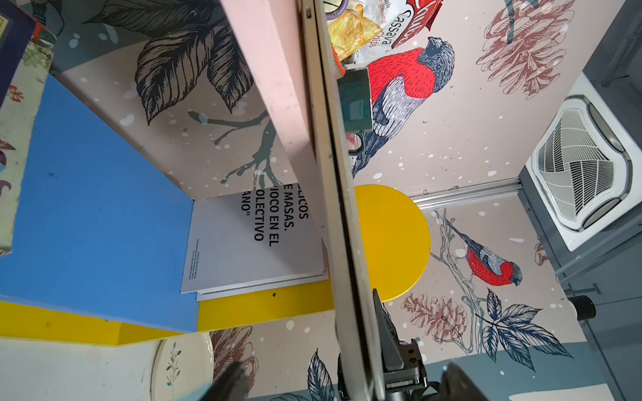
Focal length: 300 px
lens-to-spot at pixel (484, 167) distance: 82.8 cm
camera depth of the spot at pixel (86, 134): 35.3 cm
the spot at pixel (304, 93) depth from viewpoint: 12.9 cm
3D dist the spot at pixel (103, 128) to the spot at pixel (86, 134): 2.8 cm
lens-to-spot at pixel (365, 34) distance: 36.5 cm
the spot at pixel (76, 1) camera depth: 45.2 cm
the spot at pixel (103, 128) camera distance: 37.9 cm
